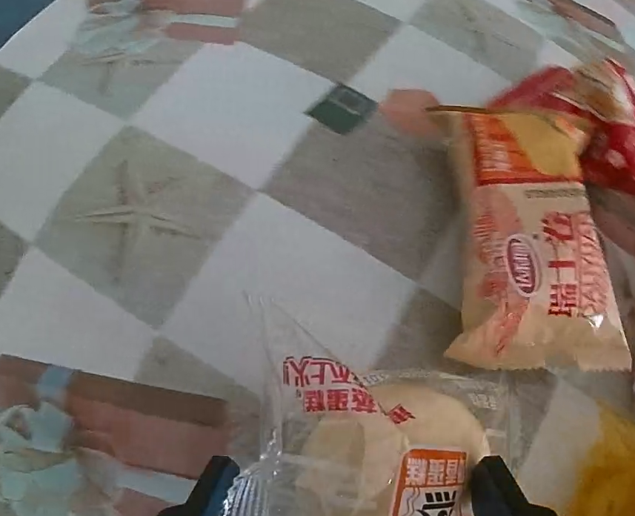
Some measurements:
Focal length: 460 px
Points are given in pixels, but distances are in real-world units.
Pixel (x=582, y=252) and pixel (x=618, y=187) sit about 0.052 metres from each other.
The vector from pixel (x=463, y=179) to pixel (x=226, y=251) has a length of 0.085 metres.
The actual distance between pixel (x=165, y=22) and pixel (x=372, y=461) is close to 0.214 metres.
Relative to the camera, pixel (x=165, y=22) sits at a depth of 0.197 metres.
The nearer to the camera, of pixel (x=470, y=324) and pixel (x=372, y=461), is pixel (x=372, y=461).
